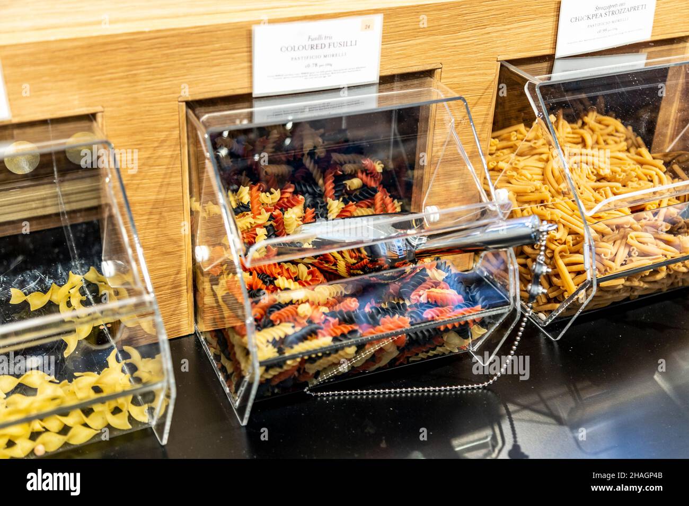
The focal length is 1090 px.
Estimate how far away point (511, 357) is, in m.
0.911
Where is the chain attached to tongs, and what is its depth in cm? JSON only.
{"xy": [533, 295], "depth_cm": 87.8}
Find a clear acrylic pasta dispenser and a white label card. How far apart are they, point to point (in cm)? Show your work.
Clear acrylic pasta dispenser: at (344, 237), depth ≈ 83.4 cm
White label card: at (316, 55), depth ≈ 84.5 cm
Gap in the image plane ≈ 14.3 cm
Depth gap = 84.5 − 83.4 = 1.1 cm
Straight-line distance = √(gap in the image plane² + depth gap²) = √(14.3² + 1.1²) = 14.3 cm
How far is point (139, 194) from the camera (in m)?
0.850
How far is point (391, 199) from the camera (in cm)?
94.0
